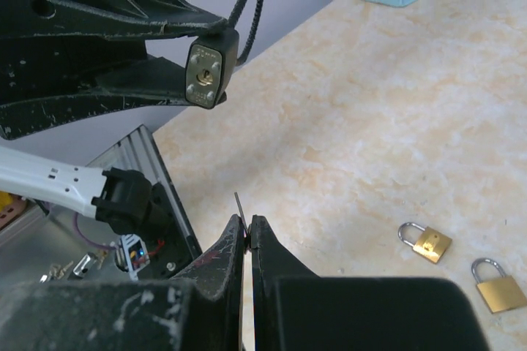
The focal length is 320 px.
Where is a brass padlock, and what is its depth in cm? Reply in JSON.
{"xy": [502, 294], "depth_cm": 33.6}
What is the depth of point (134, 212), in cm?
46.7
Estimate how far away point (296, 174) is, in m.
0.53
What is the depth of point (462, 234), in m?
0.39
